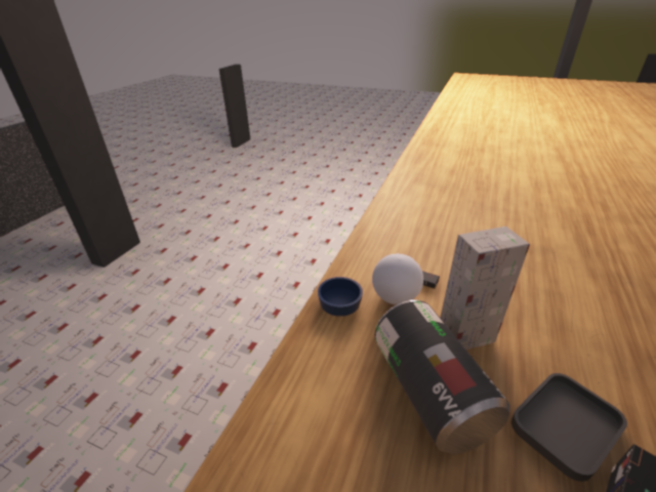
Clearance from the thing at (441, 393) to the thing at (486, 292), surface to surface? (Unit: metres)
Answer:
0.014
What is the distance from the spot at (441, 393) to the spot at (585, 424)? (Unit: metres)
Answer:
0.146
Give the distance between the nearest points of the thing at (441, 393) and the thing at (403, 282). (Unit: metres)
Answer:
0.037
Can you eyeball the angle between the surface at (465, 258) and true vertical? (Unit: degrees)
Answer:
0
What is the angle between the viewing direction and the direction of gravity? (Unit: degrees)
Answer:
56
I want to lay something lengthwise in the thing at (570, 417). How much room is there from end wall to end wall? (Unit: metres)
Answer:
0.078
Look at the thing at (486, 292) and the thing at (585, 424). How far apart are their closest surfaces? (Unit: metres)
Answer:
0.058
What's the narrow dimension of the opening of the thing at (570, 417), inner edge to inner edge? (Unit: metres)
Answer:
0.059
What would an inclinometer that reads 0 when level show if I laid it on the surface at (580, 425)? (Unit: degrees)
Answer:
0
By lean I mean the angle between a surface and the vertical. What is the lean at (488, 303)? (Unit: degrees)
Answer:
0
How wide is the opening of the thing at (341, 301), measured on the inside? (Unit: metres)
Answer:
0.049
